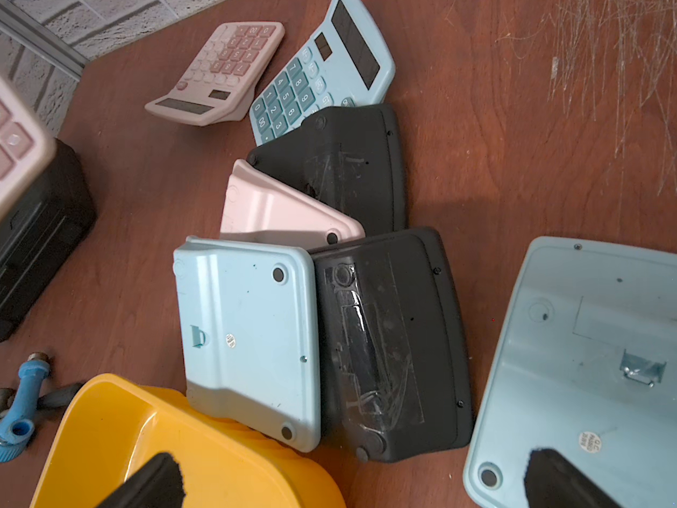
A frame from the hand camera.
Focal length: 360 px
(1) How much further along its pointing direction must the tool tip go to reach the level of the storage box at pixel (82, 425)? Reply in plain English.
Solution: I'd say 0.137 metres.
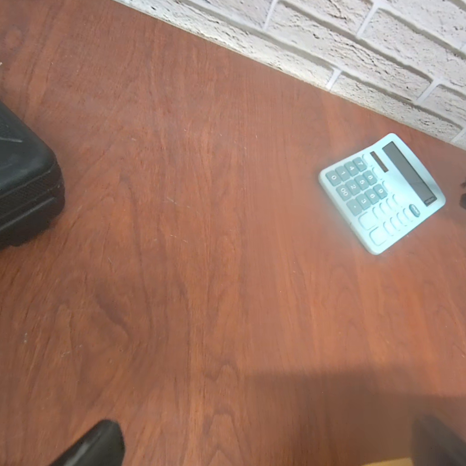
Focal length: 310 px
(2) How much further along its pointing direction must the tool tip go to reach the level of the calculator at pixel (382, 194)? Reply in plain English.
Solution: I'd say 0.325 metres.
